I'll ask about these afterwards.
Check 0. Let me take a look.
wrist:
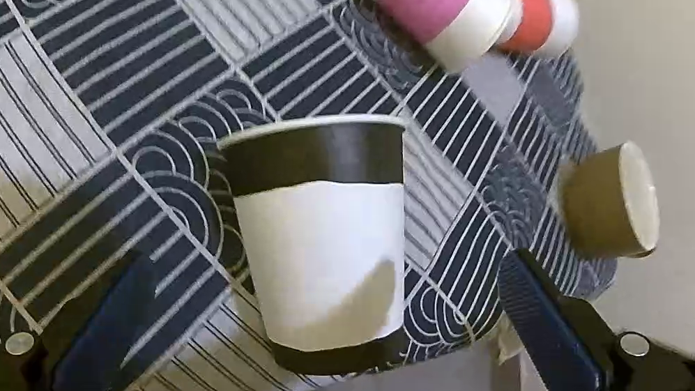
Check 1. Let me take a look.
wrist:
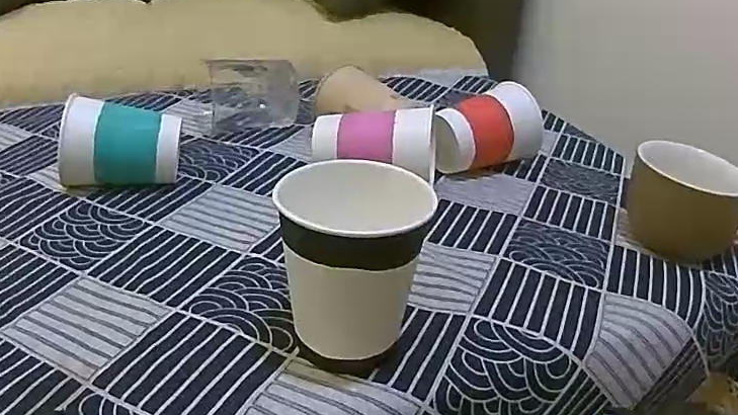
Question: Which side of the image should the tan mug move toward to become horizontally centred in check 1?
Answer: left

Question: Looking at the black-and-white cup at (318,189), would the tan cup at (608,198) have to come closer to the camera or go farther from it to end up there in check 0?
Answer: closer

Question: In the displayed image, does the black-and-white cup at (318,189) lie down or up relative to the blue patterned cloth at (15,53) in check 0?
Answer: down

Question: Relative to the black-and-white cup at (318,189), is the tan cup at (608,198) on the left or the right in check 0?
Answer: right

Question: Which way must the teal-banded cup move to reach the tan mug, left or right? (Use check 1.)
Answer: right

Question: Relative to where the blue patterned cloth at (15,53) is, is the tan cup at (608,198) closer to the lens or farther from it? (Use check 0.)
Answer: farther

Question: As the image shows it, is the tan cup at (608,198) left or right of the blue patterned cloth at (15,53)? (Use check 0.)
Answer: right

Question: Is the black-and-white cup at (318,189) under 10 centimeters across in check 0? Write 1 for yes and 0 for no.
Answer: 1

